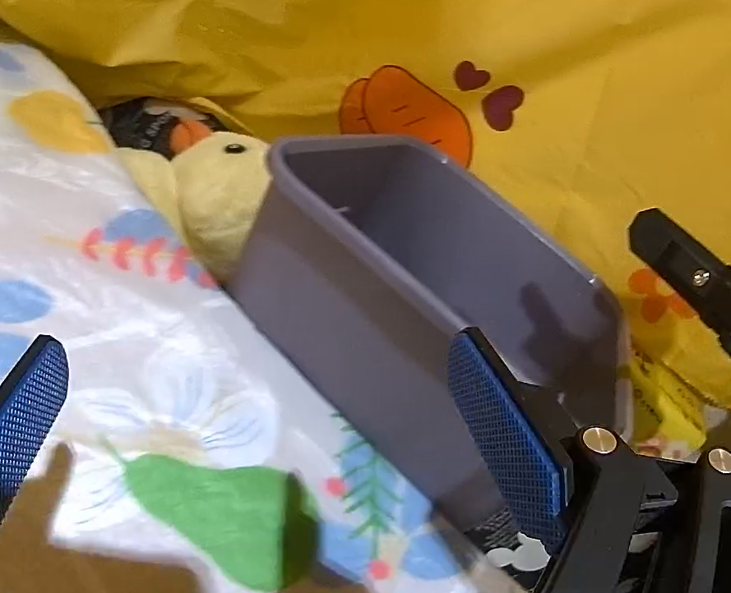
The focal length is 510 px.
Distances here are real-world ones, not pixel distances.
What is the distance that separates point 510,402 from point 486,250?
33.4cm

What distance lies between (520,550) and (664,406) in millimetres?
287

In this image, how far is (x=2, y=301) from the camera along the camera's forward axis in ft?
0.614

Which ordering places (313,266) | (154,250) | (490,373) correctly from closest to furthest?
(490,373) → (313,266) → (154,250)

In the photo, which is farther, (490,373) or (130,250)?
(130,250)

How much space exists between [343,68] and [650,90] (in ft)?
1.082

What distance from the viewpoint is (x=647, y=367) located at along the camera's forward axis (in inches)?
17.49

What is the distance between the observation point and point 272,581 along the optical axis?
17.8 centimetres

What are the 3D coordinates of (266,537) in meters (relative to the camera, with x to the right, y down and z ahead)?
(-0.036, 0.102, 0.190)

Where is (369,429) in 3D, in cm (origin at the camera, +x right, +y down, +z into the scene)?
(0.4, 6.7, 24.9)

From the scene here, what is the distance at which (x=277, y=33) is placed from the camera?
0.511 metres

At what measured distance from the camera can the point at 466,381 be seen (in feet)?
0.365

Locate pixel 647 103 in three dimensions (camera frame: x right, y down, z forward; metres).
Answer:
(0.277, -0.161, 0.395)

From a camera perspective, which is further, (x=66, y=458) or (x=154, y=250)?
(x=154, y=250)

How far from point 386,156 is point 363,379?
0.197 m

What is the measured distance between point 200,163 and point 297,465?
0.924ft

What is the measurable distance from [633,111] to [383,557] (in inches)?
16.62

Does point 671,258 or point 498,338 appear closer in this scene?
point 671,258

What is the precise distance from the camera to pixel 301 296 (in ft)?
0.801

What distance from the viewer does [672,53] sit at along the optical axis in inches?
14.24

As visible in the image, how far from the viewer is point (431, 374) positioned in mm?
220

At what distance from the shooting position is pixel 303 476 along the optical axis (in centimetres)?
21.8

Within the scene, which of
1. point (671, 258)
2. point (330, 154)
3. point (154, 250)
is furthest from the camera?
point (330, 154)
